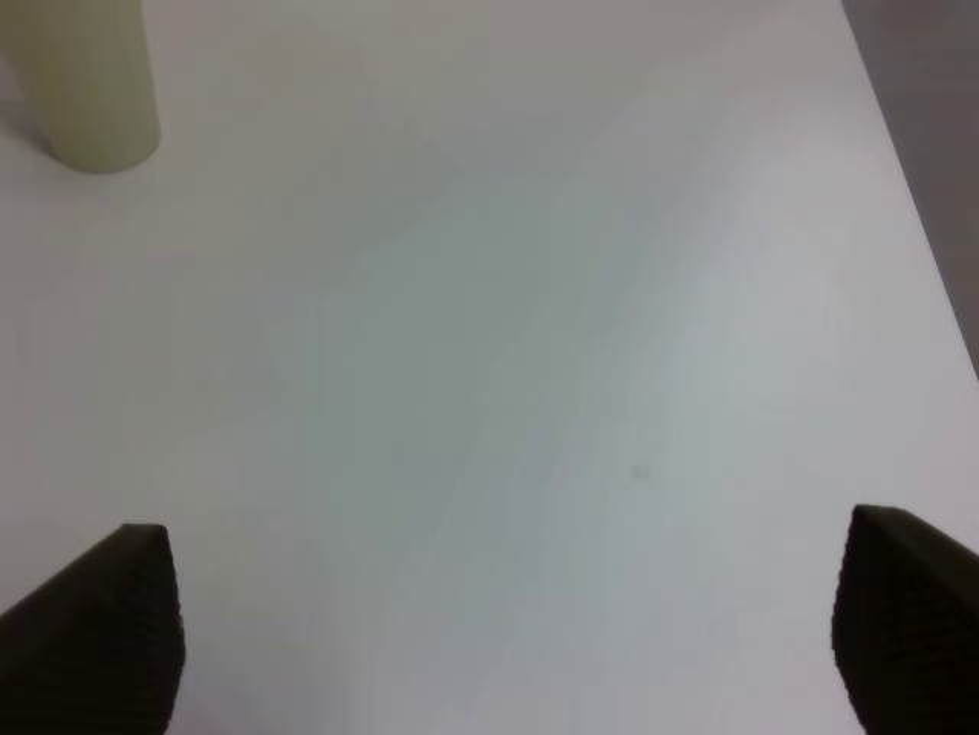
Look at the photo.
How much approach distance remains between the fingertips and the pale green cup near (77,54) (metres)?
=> Still 0.32 m.
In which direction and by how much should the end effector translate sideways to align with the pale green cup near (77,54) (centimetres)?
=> Estimate: 18 cm to the left.
